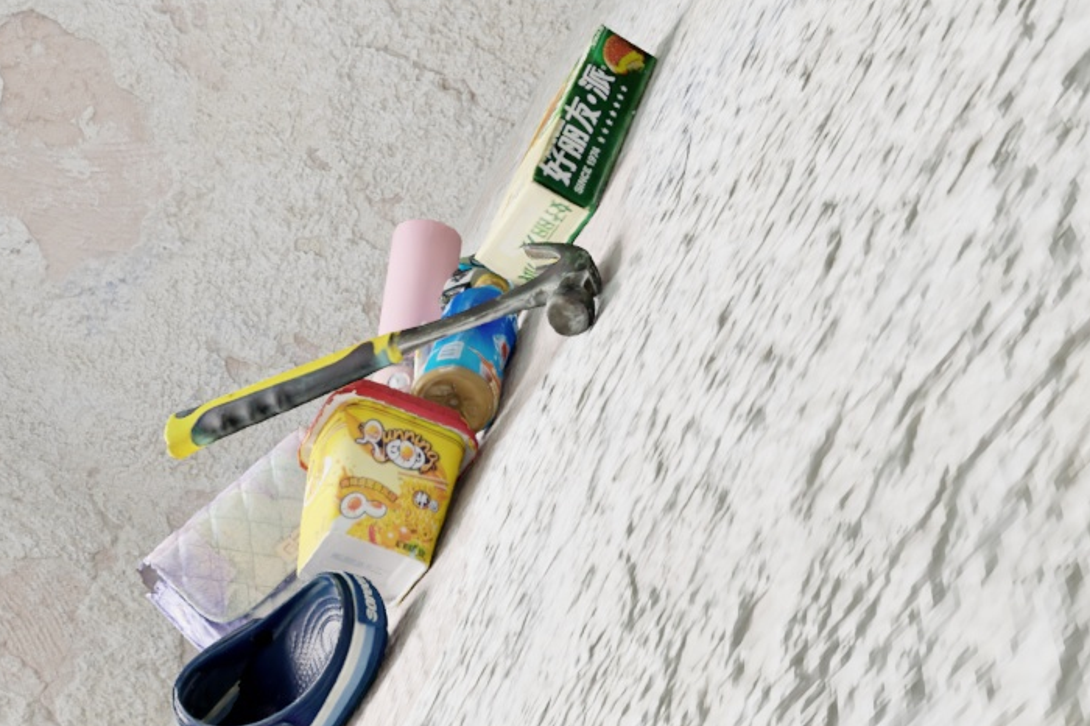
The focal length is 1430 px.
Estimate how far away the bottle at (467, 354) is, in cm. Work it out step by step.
Edge pixels: (499, 275), (442, 405)
Real size: about 11.2 cm
Size in pixels = sqrt((499 - 442)^2 + (405 - 275)^2) = 142 px
Depth = focal length * real size / size in pixels = 1430 * 11.2 / 142 = 112.8 cm
